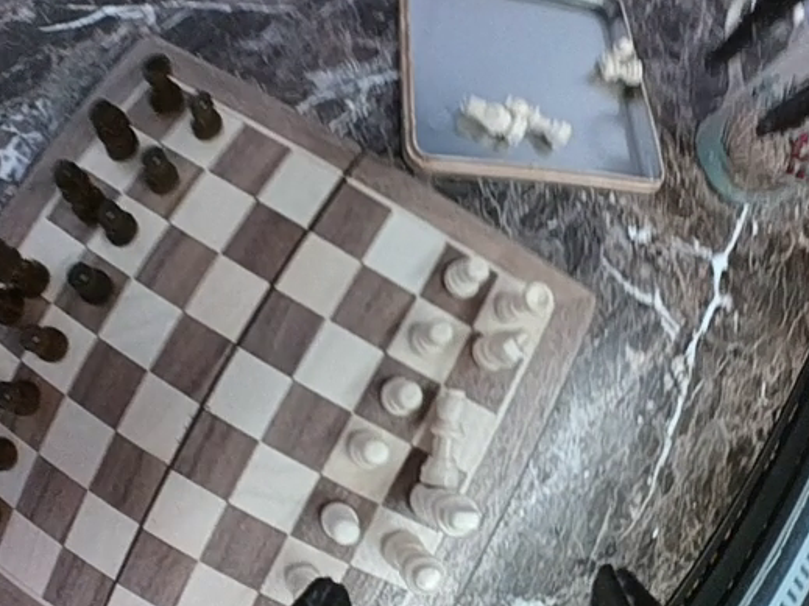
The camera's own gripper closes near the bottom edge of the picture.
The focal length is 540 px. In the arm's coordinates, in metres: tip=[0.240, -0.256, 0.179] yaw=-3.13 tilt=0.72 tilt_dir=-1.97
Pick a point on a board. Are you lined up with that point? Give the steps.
Board: pixel (181, 463)
Spot straight below the gripper: (366, 512)
Error right in the image ≈ -0.081 m
Error up in the image ≈ 0.019 m
Image right, in the arm's axes = (cos(yaw), sin(yaw)) = (cos(-3.13), sin(-3.13)) = (-1.000, -0.012)
Image up, in the arm's axes = (-sin(yaw), cos(yaw)) = (0.012, -1.000)
Move = error right * image right + error up * image up = -0.081 * (-1.000, -0.012) + 0.019 * (0.012, -1.000) = (0.081, -0.018) m
Target = tip + move = (0.240, -0.256) + (0.081, -0.018) = (0.321, -0.274) m
Length of the move = sqrt(0.081^2 + (-0.018)^2) = 0.083 m
Lined up (within 0.02 m)? 0.083 >= 0.02, so no
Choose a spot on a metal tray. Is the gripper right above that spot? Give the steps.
Metal tray: pixel (493, 33)
Spot straight below the gripper: (366, 512)
Error right in the image ≈ 0.075 m
Error up in the image ≈ 0.289 m
Image right, in the arm's axes = (cos(yaw), sin(yaw)) = (cos(-3.13), sin(-3.13)) = (-1.000, -0.012)
Image up, in the arm's axes = (-sin(yaw), cos(yaw)) = (0.012, -1.000)
Move = error right * image right + error up * image up = 0.075 * (-1.000, -0.012) + 0.289 * (0.012, -1.000) = (-0.072, -0.290) m
Target = tip + move = (0.240, -0.256) + (-0.072, -0.290) = (0.168, -0.546) m
Length of the move = sqrt((-0.072)^2 + (-0.290)^2) = 0.299 m
Lined up (within 0.02 m)? 0.299 >= 0.02, so no
